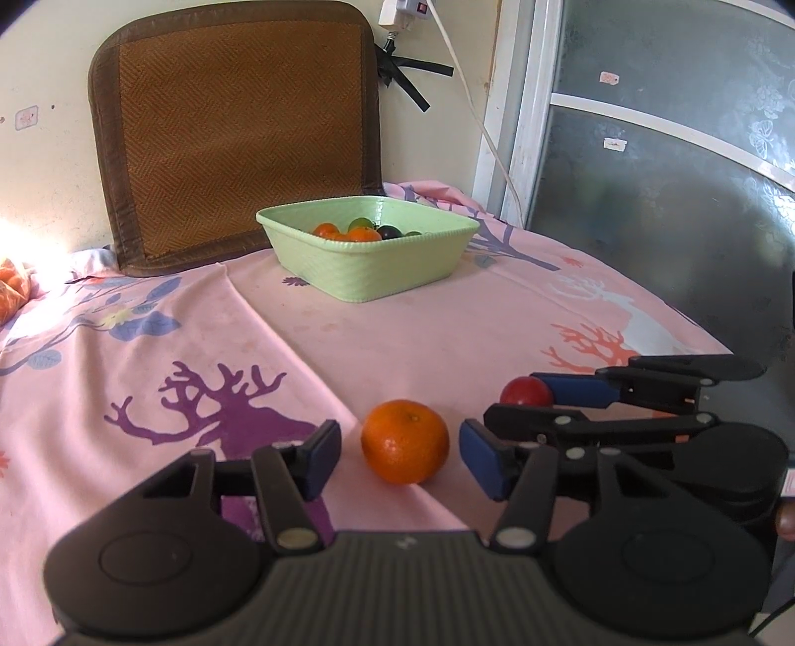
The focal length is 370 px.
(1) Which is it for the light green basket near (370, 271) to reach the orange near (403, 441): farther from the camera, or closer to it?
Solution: Closer.
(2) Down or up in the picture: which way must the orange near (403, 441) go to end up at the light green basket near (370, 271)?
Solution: Up.
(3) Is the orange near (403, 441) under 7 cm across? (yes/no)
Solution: Yes.
